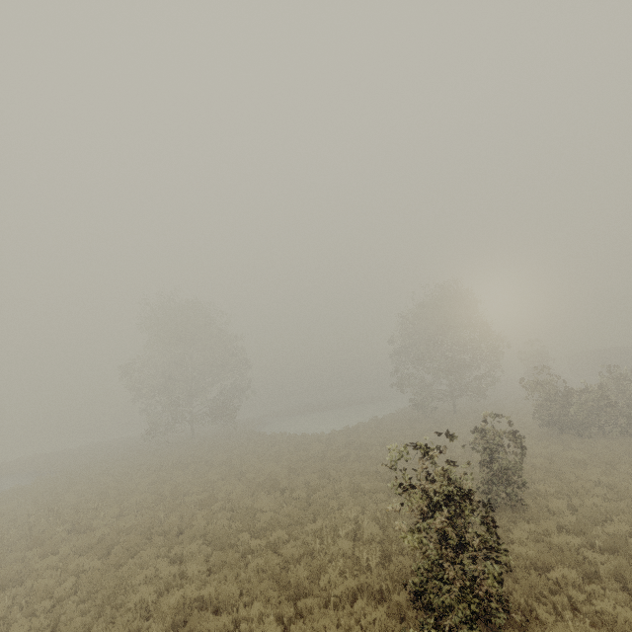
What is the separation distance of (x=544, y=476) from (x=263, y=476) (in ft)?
47.3

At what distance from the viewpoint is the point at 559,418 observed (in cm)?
2086

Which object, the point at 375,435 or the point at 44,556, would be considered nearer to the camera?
the point at 44,556

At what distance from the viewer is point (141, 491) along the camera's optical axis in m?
19.5

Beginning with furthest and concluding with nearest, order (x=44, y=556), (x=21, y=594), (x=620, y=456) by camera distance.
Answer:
1. (x=620, y=456)
2. (x=44, y=556)
3. (x=21, y=594)

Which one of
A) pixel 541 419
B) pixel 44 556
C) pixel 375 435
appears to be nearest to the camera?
pixel 44 556

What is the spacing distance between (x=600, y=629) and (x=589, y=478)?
894 centimetres

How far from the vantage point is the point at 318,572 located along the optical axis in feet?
29.2

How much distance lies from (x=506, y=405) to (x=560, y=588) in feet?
111

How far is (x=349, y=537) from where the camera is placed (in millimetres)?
11109

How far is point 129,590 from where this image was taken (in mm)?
9312

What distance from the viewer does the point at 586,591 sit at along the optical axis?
732cm

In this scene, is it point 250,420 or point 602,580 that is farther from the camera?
point 250,420

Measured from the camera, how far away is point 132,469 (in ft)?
86.1

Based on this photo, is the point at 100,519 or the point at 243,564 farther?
the point at 100,519

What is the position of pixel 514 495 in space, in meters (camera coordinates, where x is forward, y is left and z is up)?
(11.29, -7.11, -6.40)

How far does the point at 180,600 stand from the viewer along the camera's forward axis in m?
8.30

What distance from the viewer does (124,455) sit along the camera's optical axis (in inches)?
1308

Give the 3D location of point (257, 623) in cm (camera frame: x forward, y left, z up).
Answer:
(738, 137, -718)
